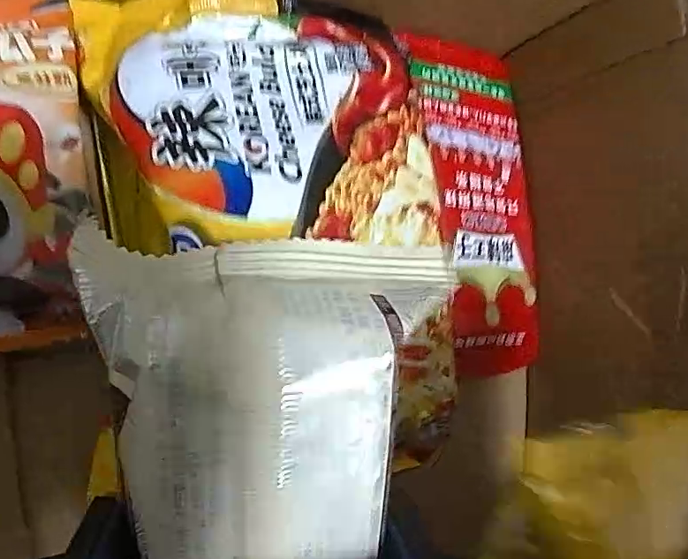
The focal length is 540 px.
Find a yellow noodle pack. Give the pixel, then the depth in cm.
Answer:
[243,119], 14.4 cm

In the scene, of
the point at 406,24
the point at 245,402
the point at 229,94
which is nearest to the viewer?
the point at 245,402

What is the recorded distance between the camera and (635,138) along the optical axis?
0.568 feet

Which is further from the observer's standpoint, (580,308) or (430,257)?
(580,308)

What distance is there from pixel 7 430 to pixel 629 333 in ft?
0.694

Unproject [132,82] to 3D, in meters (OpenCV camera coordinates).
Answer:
(-0.057, -0.058, 0.139)

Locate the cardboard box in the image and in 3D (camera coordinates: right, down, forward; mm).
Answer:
(623, 260), at (103, -10, 183)

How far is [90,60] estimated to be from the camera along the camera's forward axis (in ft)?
0.467

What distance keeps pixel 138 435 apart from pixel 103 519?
0.021m

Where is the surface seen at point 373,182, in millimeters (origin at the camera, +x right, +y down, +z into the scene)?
(9, -28, 154)

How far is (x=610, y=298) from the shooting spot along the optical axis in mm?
187

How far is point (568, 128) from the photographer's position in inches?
7.79

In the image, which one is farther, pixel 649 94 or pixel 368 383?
pixel 649 94

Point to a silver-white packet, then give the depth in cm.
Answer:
[260, 472], 8.6 cm

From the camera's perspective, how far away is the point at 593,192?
19.1 cm

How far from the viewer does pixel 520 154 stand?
0.709 feet

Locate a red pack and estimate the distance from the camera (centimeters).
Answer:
(486, 207), 20.4 centimeters

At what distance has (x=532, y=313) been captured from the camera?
0.211 meters

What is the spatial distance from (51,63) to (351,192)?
92 mm

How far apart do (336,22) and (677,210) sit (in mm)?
129

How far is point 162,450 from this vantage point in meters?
0.085
